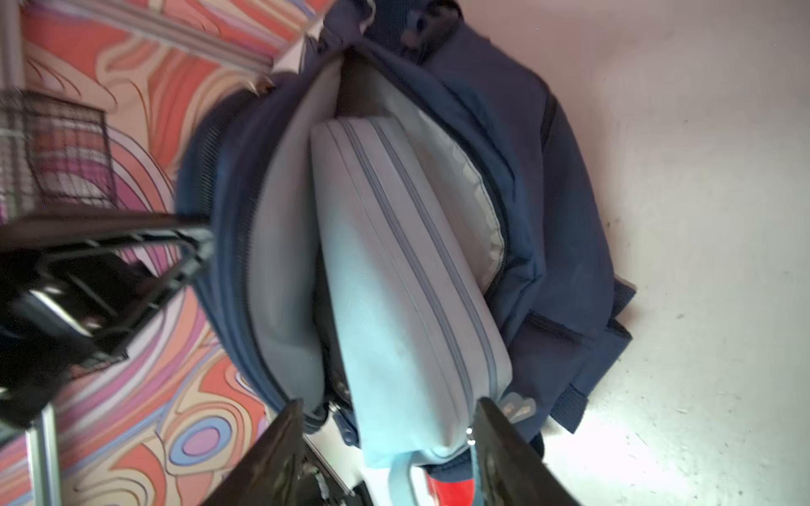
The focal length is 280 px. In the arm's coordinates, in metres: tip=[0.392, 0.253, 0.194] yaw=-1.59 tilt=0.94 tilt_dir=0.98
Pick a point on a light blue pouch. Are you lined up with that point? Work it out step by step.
Light blue pouch: pixel (403, 285)
Spot straight below the gripper: (508, 350)
Offset right in the picture ≈ -0.035 m
Offset up in the picture ≈ 0.033 m
Picture right, in the arm's axes = (cos(yaw), sin(yaw)) = (cos(-1.59), sin(-1.59)) = (-0.019, -1.000)
Picture up, in the arm's axes = (-sin(yaw), cos(yaw)) = (1.000, -0.019)
Move = offset right × picture right + offset up × picture up = -0.035 × (-0.019, -1.000) + 0.033 × (1.000, -0.019) = (0.034, 0.034) m
Goal = tip + move = (0.392, 0.253) + (0.034, 0.034) = (0.426, 0.287) m
Length of the move = √(0.034² + 0.034²) = 0.048 m
Lined up (within 0.02 m)? 0.048 ≥ 0.02, so no
